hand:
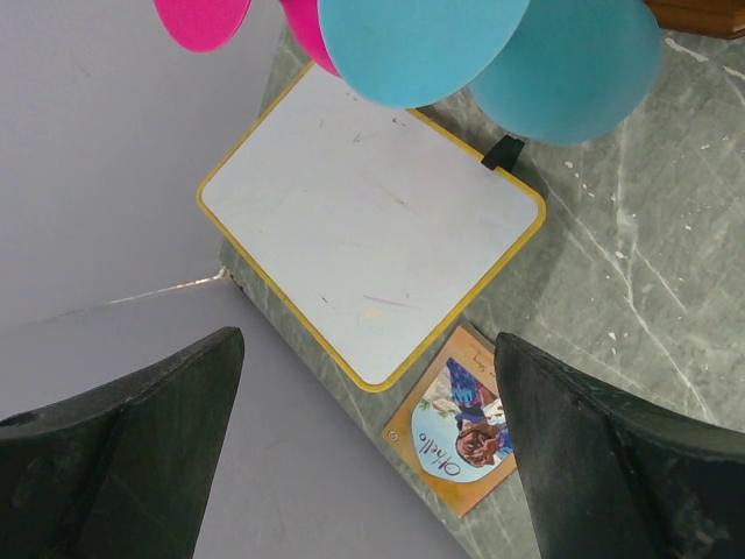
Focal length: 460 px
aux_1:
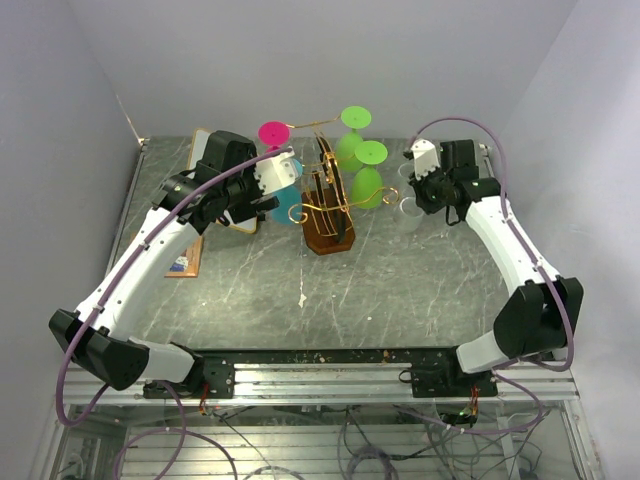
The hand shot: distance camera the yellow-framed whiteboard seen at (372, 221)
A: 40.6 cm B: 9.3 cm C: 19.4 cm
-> A
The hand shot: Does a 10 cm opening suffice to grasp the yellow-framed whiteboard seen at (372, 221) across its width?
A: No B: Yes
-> A
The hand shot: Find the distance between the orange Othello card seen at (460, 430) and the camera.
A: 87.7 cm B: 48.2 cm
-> B
